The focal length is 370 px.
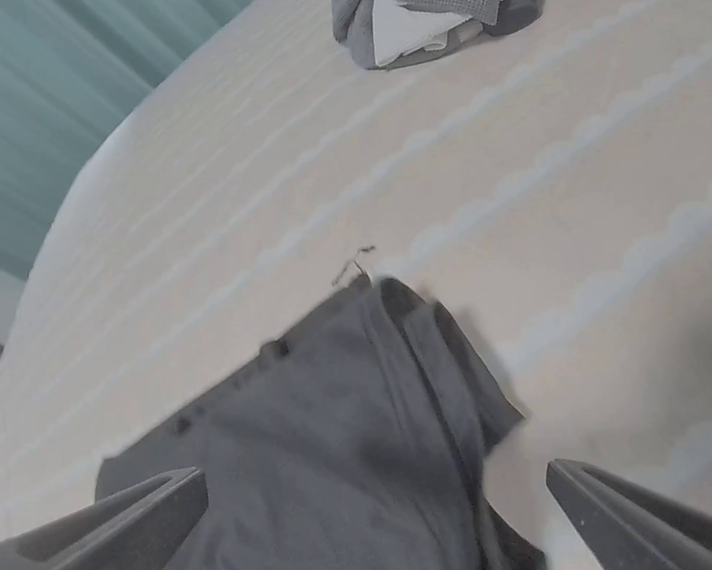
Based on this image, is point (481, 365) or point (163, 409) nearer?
point (481, 365)

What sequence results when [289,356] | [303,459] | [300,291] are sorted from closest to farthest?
[303,459] < [289,356] < [300,291]

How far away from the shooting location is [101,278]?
48.6 cm

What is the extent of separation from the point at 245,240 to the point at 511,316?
22.5cm

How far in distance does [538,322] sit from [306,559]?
5.93 inches

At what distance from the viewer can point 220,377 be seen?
24.9 centimetres

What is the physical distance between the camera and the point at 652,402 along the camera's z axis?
0.377 ft

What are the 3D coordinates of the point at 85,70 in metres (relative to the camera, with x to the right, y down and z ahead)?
(-1.123, -0.882, 1.198)

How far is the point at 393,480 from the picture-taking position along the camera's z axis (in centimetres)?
14.4

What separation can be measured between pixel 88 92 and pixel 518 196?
181.7 cm

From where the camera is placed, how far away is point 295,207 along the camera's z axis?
0.943 feet

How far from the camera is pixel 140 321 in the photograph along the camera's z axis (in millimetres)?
354

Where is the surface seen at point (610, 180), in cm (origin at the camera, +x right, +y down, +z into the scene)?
(12.9, -5.3, 16.1)

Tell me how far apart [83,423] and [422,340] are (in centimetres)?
40.6

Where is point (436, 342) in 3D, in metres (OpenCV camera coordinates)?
(0.035, 0.025, 0.156)

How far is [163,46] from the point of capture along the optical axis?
4.021 ft

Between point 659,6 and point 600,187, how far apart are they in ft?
0.62

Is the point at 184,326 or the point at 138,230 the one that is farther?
the point at 138,230

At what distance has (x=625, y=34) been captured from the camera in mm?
191

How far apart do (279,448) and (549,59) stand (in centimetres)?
30.0

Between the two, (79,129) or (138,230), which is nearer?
(138,230)

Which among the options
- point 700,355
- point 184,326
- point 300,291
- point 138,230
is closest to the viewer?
point 700,355

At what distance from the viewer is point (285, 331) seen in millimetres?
220
